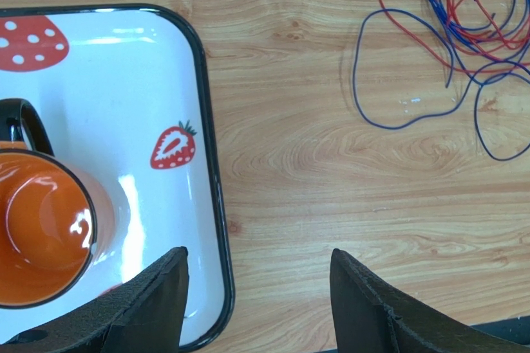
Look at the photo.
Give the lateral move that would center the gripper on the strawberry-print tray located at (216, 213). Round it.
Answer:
left: 4 cm
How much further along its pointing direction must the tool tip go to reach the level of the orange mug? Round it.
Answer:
~10 cm
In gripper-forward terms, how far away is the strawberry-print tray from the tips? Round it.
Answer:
~12 cm
